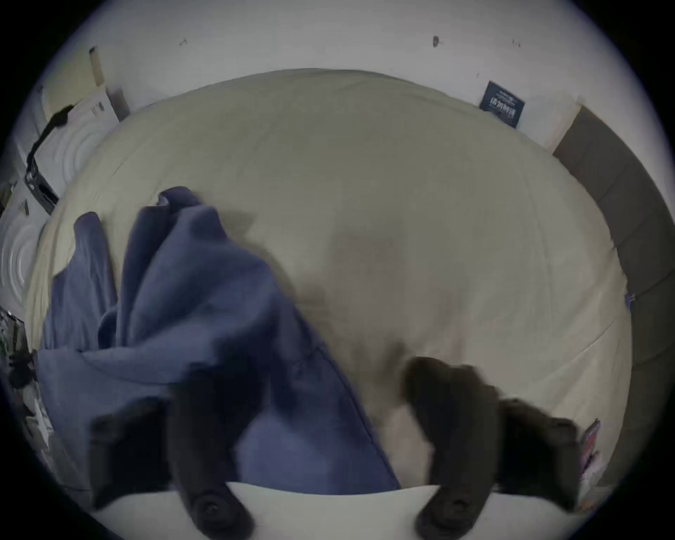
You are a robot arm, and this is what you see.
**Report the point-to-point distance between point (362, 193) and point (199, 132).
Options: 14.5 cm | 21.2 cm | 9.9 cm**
21.2 cm

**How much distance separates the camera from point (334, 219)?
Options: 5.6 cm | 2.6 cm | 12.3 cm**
12.3 cm

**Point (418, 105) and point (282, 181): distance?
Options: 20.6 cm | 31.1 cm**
31.1 cm

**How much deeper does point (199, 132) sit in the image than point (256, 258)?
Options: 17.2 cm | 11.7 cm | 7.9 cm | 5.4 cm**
5.4 cm

